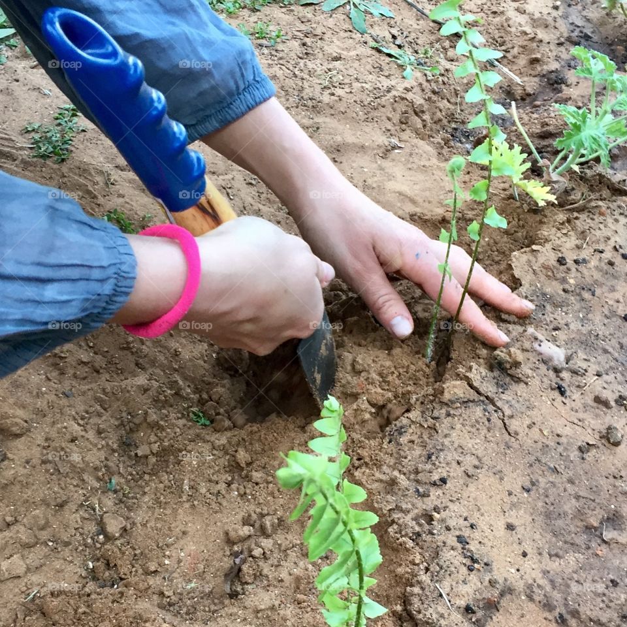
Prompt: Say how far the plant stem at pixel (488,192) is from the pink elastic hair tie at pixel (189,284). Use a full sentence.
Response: The direct distance between the plant stem at pixel (488,192) and the pink elastic hair tie at pixel (189,284) works out to 8.2 inches.

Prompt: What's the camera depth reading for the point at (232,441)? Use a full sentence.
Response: The depth at the point at (232,441) is 25.7 inches.

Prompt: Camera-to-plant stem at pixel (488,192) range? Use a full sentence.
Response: Relative to the camera, the plant stem at pixel (488,192) sits at a depth of 24.2 inches.

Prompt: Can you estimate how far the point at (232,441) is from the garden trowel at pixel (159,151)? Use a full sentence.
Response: Measured in 3D, the distance from the garden trowel at pixel (159,151) to the point at (232,441) is 8.5 inches.

